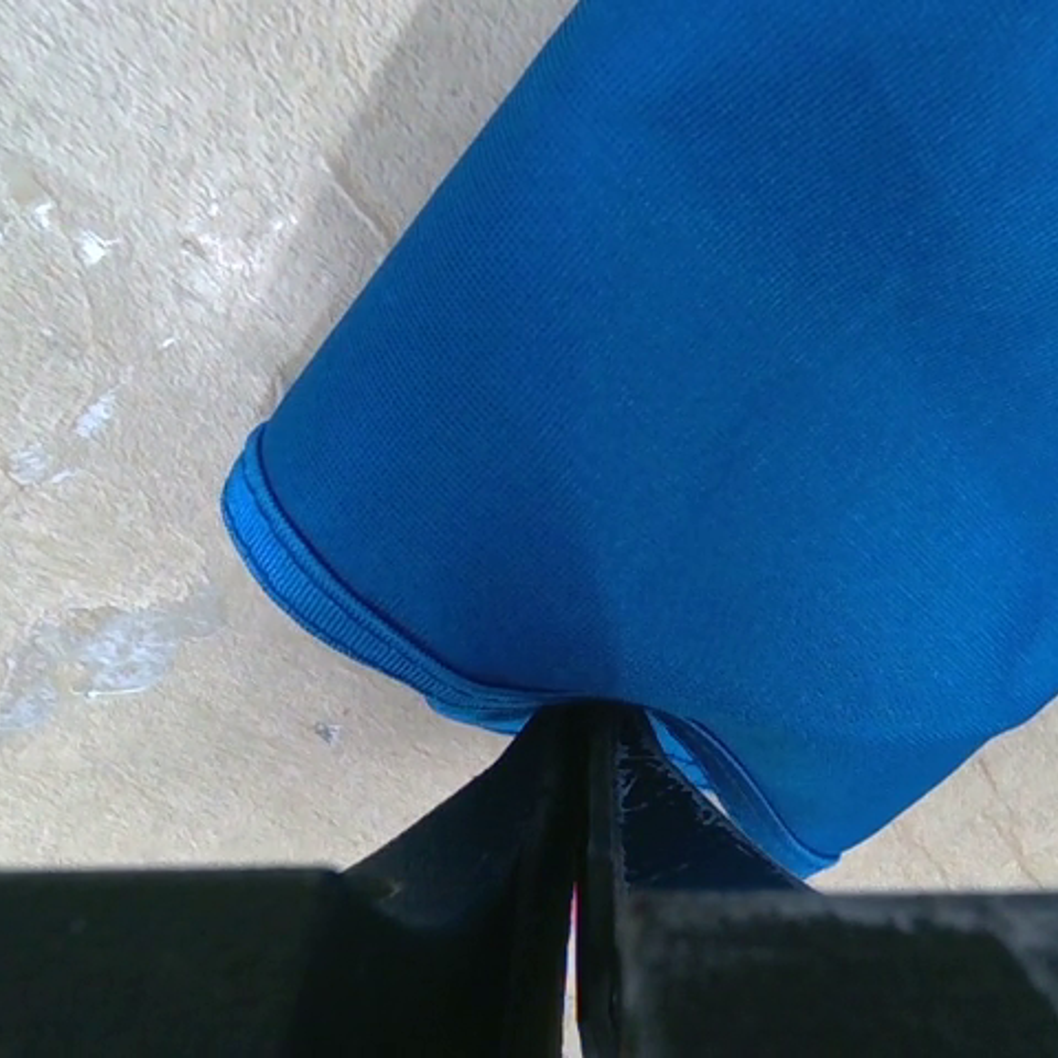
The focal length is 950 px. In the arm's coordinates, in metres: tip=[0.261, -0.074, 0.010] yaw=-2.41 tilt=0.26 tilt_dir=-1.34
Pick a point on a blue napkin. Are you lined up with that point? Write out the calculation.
Blue napkin: at (893, 307)
Going straight down, the gripper lands at: (593, 686)
Gap right in the image ≈ 0.033 m
Gap up in the image ≈ 0.067 m
Image right, in the arm's axes = (cos(yaw), sin(yaw)) = (cos(-2.41), sin(-2.41)) = (-0.744, -0.668)
Image up, in the arm's axes = (-sin(yaw), cos(yaw)) = (0.668, -0.744)
Move = gap right × image right + gap up × image up = 0.033 × (-0.744, -0.668) + 0.067 × (0.668, -0.744) = (0.020, -0.072) m
Target = tip + move = (0.261, -0.074) + (0.020, -0.072) = (0.281, -0.146) m
Distance to move = √(0.020² + (-0.072)²) = 0.075 m
Lined up (within 0.02 m)? 0.075 ≥ 0.02, so no
